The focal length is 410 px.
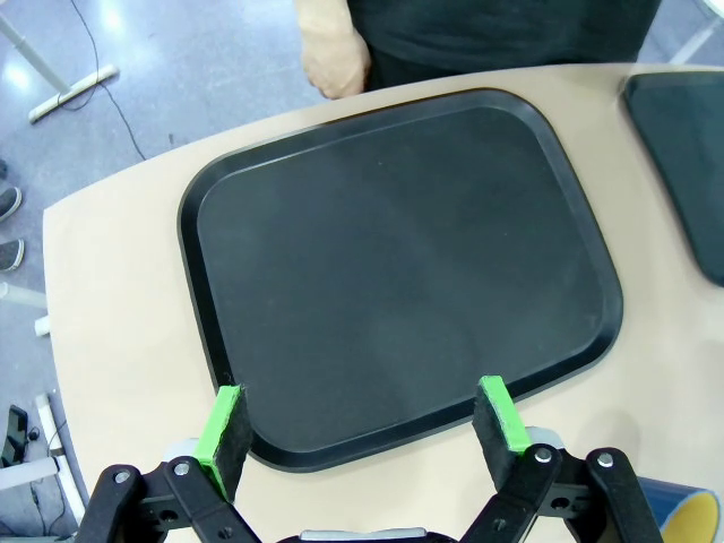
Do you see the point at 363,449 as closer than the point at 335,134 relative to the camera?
Yes

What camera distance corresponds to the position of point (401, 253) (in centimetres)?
32.1

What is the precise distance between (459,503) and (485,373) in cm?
10.8

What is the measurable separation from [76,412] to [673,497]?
48.2 centimetres

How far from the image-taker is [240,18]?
1372mm

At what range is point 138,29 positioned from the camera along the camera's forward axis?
1.37 meters

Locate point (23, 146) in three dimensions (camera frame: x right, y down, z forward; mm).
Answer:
(-1455, -567, 1261)

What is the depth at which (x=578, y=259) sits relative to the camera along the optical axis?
0.32 metres

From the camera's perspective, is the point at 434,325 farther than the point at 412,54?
No

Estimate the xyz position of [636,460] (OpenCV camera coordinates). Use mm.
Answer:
(255, 169, 292)

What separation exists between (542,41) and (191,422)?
0.50m

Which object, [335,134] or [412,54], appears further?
[412,54]

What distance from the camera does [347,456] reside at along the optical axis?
27.8 centimetres

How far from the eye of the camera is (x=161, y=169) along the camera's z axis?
0.34m

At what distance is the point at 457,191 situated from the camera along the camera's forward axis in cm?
33.3

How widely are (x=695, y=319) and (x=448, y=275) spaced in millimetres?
278

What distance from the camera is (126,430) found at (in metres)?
0.29
